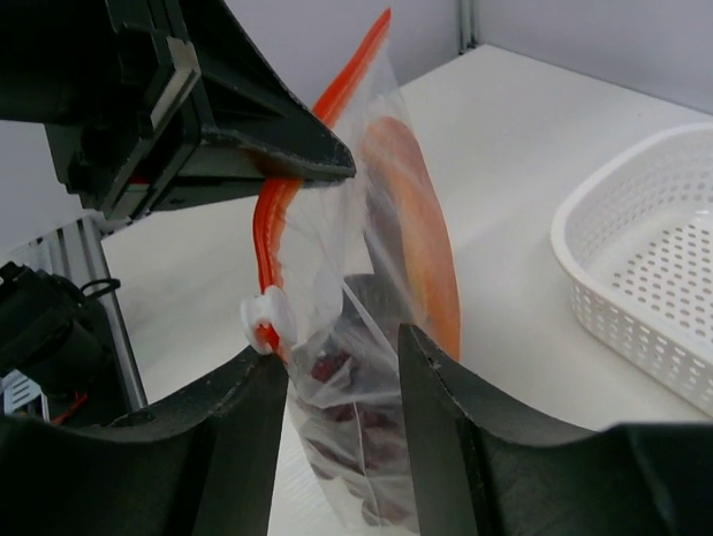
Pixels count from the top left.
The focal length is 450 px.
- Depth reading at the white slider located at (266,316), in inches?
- roughly 4.9in
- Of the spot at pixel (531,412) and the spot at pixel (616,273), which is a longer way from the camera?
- the spot at pixel (616,273)
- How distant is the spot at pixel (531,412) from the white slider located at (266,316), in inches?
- roughly 2.9in
